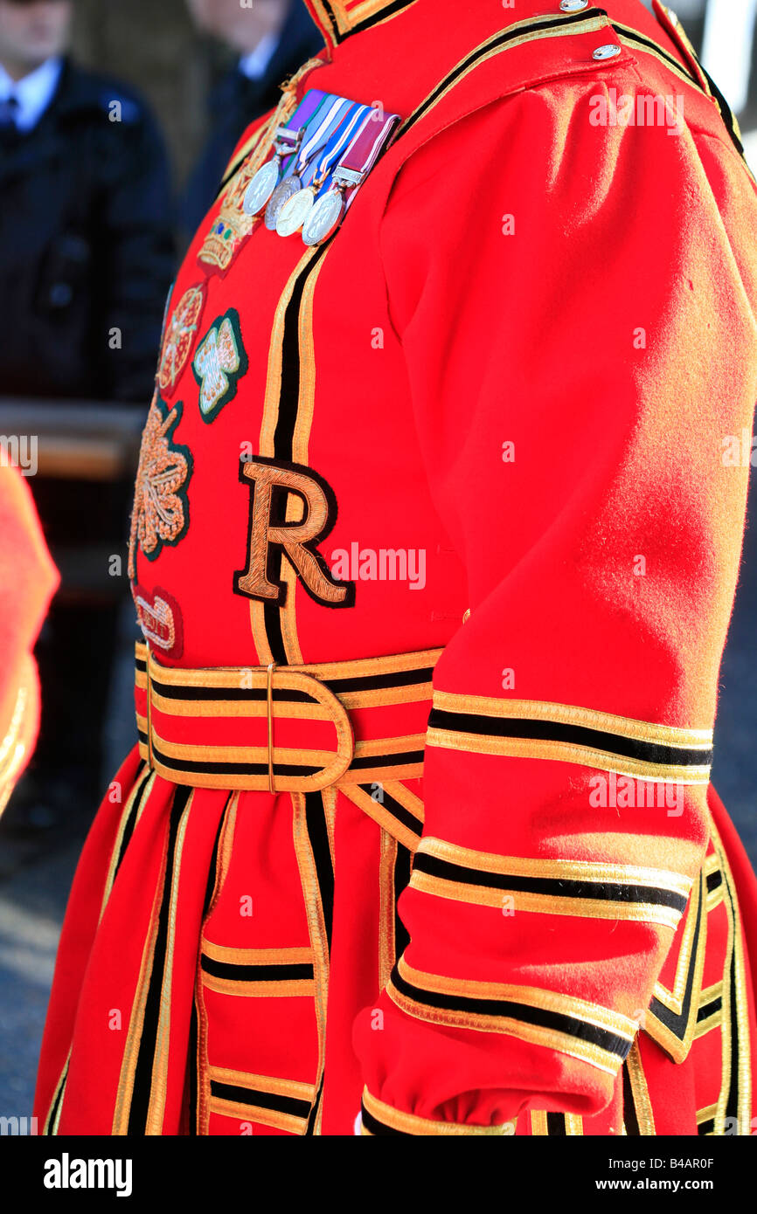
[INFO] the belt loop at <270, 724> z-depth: 4.1 ft
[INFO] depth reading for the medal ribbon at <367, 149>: 3.9 ft
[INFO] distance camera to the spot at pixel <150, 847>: 4.3 ft
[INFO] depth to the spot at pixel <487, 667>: 3.6 ft
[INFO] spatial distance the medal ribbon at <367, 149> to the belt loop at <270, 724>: 1.2 ft
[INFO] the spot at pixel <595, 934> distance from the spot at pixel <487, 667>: 0.5 ft
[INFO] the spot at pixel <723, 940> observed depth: 4.2 ft
